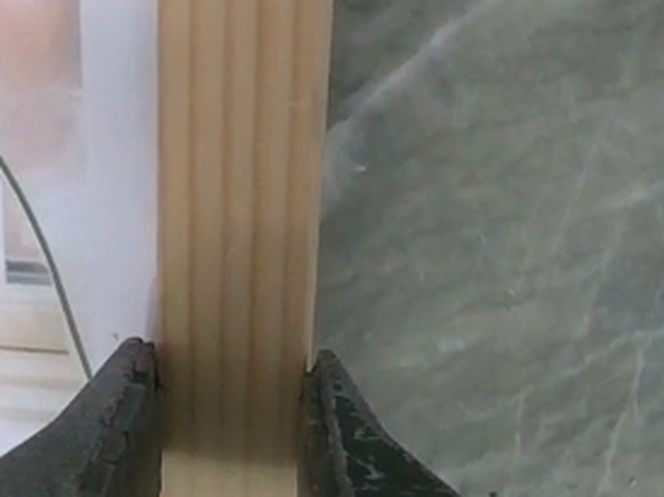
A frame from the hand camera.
Prompt: Check which of the spot at pixel x=218, y=220 and the spot at pixel x=428, y=247 is farther from the camera. Answer in a sentence.
Response: Ranking the spot at pixel x=218, y=220 and the spot at pixel x=428, y=247 by depth, the farther comes out as the spot at pixel x=428, y=247.

Prompt: depth of the spot at pixel x=534, y=174
I need it in inches. Answer in a sentence.
Response: From the viewpoint of this photo, the spot at pixel x=534, y=174 is 10.1 inches away.

Prompt: What is the depth value of the spot at pixel x=266, y=351 in inches? Answer in a sentence.
Response: In camera coordinates, the spot at pixel x=266, y=351 has a depth of 5.7 inches.

